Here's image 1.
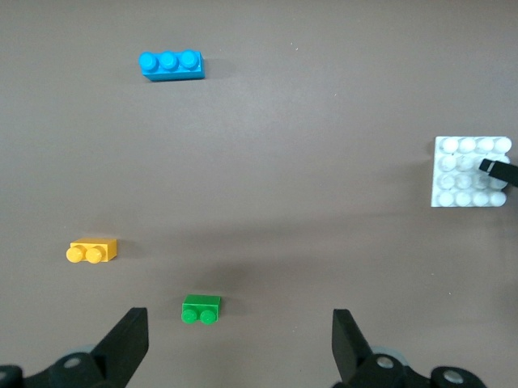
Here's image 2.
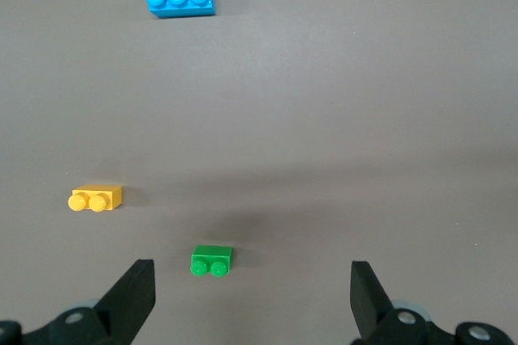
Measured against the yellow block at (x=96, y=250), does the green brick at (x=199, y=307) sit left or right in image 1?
right
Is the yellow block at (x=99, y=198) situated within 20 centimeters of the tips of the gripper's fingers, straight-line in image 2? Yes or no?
no
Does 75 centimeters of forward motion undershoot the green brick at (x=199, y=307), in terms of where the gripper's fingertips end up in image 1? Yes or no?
no
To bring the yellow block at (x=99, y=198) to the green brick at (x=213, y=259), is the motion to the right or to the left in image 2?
right
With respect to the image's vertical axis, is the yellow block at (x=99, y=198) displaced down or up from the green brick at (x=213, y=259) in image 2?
up
